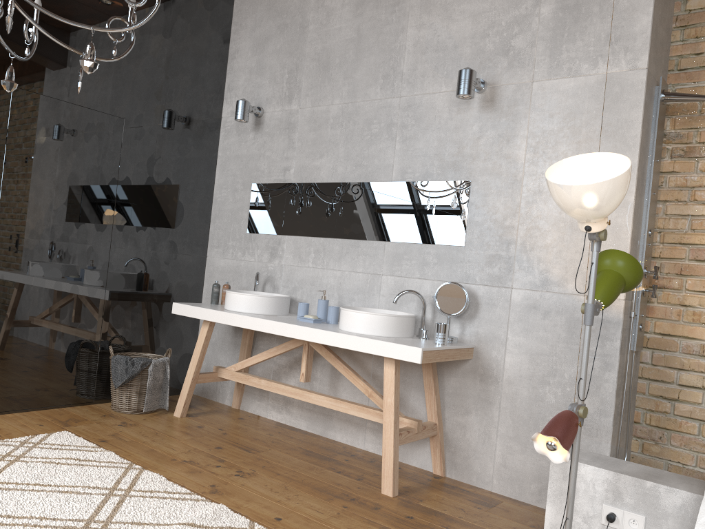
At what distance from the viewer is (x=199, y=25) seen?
469 cm

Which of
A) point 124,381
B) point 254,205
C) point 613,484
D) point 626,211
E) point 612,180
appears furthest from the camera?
point 254,205

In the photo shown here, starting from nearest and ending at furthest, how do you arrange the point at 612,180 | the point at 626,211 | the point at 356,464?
the point at 612,180
the point at 626,211
the point at 356,464

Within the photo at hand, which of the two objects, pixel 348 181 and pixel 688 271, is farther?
pixel 348 181

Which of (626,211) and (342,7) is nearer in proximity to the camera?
(626,211)

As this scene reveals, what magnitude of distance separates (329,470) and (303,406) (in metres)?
0.85

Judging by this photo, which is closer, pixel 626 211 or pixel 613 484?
pixel 613 484

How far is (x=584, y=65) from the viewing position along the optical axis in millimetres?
3159

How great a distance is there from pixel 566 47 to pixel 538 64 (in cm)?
16

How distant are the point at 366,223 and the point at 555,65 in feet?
4.75

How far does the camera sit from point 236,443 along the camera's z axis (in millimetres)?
3684

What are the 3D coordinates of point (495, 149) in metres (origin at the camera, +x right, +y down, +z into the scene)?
(0.80, -0.64, 3.43)

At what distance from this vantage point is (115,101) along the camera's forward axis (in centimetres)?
420

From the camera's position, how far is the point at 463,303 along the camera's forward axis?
11.1ft

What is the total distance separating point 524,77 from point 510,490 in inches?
87.8

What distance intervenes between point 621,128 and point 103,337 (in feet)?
11.5

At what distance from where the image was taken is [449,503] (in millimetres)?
3046

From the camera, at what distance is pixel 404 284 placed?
373 cm

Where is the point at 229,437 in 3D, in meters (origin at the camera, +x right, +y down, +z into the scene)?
(-0.77, 1.07, 3.80)

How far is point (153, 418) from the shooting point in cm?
404

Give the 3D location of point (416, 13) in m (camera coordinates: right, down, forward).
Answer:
(0.40, -1.57, 3.83)

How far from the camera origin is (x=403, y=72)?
12.7ft

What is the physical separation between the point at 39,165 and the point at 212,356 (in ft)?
6.08
